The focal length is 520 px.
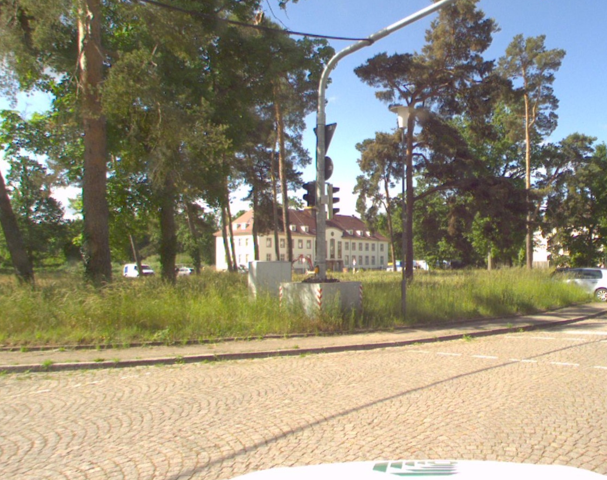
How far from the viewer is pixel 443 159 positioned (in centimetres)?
2346

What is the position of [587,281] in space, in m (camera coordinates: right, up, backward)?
(12.08, -1.69, -20.21)

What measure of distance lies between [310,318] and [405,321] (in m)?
2.42

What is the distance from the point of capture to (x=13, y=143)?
23.5 metres

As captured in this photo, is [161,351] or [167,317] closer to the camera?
[161,351]

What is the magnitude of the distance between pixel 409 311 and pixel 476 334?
1.87 m

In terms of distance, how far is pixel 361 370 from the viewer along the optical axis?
7594 millimetres

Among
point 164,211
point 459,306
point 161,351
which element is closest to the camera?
point 161,351

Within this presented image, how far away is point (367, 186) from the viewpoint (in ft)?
253

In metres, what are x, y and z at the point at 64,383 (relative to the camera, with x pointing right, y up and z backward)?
(-3.15, -1.97, -7.96)

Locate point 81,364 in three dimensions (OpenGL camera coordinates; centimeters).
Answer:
(-345, -202, -938)

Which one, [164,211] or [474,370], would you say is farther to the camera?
[164,211]

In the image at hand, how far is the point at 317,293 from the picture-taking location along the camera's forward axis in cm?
1194

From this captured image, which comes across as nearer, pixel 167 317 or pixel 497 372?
pixel 497 372

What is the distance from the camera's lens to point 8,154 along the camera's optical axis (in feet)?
76.5

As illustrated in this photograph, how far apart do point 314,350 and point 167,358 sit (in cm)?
253

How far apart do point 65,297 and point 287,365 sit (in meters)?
6.95

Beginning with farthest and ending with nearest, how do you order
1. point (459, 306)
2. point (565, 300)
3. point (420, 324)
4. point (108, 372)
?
point (565, 300) > point (459, 306) > point (420, 324) > point (108, 372)

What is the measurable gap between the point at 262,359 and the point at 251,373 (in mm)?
1395

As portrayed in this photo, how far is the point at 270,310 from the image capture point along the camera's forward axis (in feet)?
39.6

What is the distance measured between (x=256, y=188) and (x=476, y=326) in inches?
1928

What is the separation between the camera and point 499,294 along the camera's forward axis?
15.0 meters

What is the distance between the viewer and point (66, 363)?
935 cm
